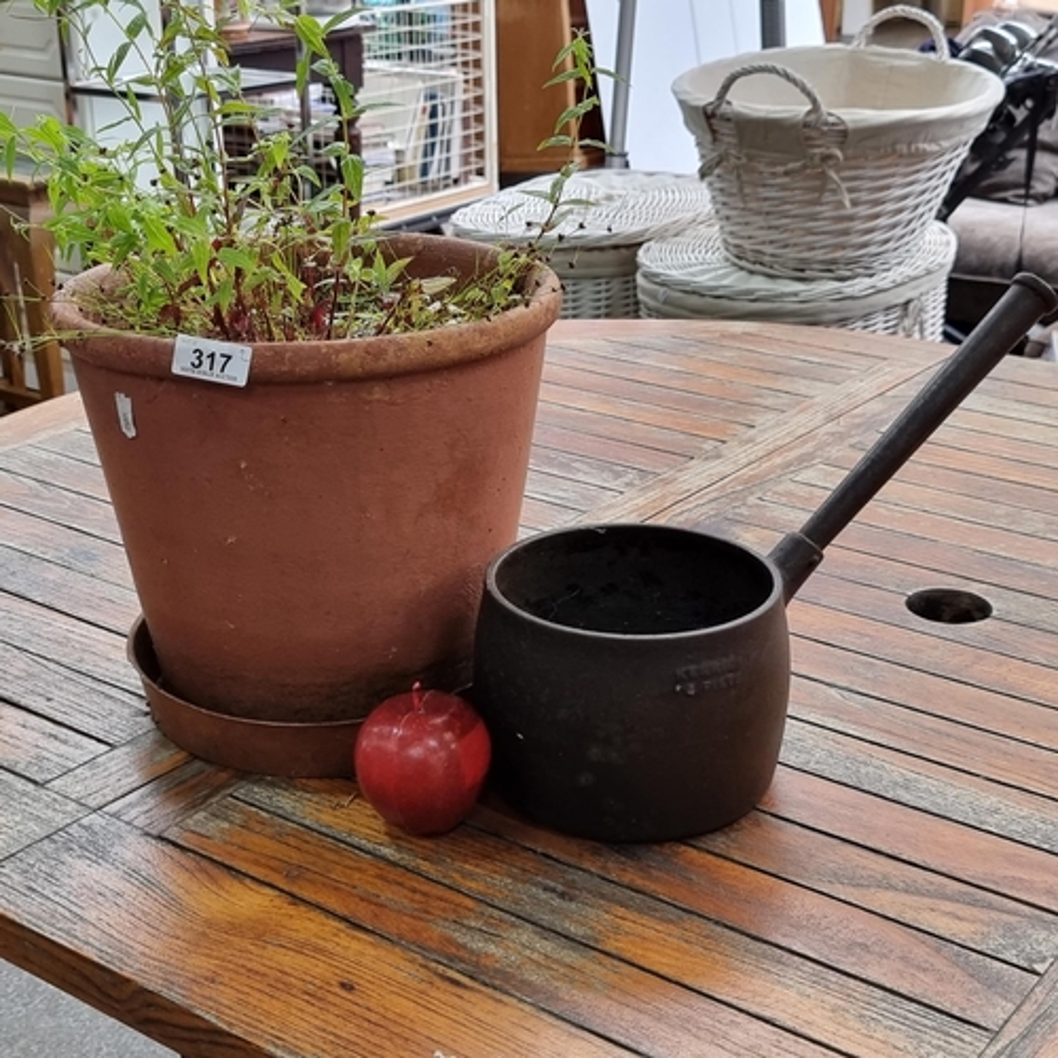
From where the picture was taken, the red apple seen at column 422, row 760 is about 1.4 meters away.
The actual distance between the terracotta pot rim seen at column 326, row 352 and the white wicker basket seen at column 790, row 299 is close to 1.8 meters.
The depth of the basket rope handle seen at column 811, row 121 is 2.9 meters.
